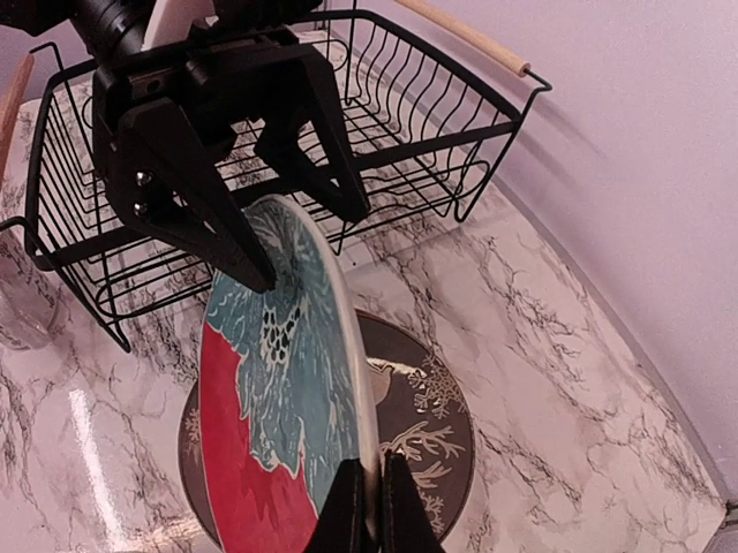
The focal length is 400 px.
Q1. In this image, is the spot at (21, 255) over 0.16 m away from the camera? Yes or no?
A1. yes

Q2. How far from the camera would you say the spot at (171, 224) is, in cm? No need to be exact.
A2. 15 cm

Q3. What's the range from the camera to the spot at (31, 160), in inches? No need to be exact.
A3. 9 in

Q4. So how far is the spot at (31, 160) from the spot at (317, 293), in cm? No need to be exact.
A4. 29 cm

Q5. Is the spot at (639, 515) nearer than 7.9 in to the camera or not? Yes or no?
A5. no

